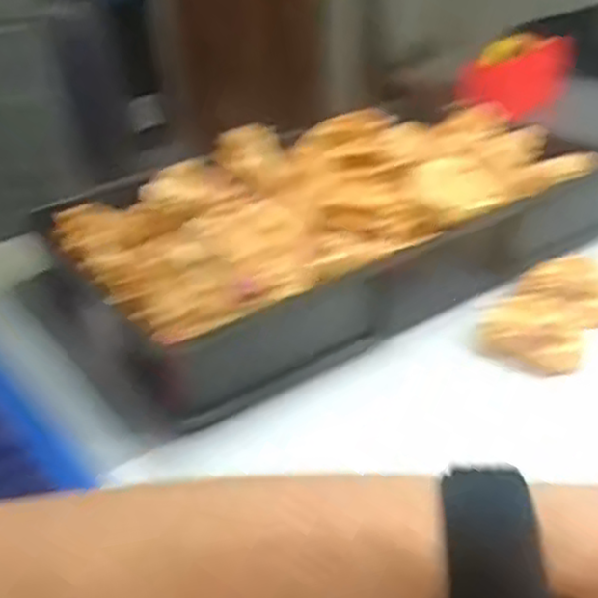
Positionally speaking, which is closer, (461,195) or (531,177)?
(461,195)

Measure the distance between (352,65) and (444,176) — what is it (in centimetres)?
46.9

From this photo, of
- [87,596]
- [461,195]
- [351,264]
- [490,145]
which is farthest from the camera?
[490,145]

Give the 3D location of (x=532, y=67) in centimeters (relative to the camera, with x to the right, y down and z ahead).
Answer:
(38.7, -38.4, 126.3)

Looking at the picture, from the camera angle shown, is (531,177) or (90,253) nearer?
(90,253)

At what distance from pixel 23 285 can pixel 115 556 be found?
2.487 ft

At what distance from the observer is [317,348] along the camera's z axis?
0.664m

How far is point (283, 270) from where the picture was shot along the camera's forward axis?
627 mm

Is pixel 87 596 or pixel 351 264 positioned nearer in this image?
pixel 87 596

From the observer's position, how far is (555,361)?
2.103 feet

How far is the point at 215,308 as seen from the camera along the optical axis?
0.625m

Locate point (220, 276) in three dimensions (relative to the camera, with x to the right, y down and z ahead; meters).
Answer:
(-0.064, -0.018, 0.623)

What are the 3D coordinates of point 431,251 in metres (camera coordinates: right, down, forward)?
(0.120, -0.043, 0.686)

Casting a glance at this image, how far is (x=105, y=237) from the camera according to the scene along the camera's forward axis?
708 mm

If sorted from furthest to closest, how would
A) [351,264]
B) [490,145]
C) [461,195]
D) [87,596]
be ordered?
[490,145] → [461,195] → [351,264] → [87,596]

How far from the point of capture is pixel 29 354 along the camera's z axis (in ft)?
3.283

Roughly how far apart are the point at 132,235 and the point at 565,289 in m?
0.412

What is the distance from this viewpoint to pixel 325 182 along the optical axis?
2.288 ft

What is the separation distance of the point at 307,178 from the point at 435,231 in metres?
0.127

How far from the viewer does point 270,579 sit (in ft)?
0.591

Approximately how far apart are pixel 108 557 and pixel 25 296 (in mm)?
771

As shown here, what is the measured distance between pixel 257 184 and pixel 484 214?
0.730 feet

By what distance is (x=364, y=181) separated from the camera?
28.45 inches
